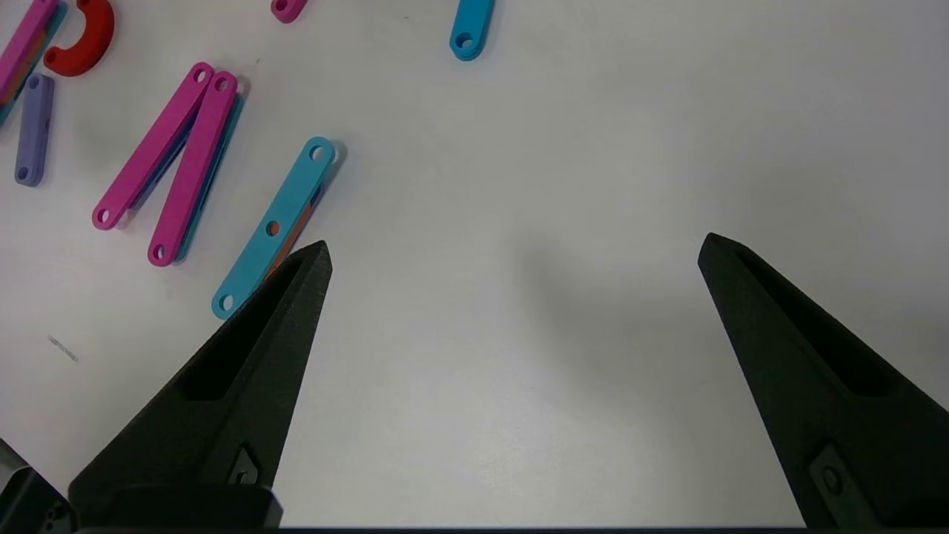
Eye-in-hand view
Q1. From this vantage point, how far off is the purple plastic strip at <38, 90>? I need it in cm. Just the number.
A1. 35.6

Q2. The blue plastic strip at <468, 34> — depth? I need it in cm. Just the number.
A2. 26.7

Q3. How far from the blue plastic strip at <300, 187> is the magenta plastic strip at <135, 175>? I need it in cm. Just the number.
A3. 12.8

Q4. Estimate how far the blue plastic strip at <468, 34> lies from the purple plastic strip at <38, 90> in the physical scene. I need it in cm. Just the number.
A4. 33.3

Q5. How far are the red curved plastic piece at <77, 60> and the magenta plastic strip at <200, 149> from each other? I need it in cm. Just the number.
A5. 15.2

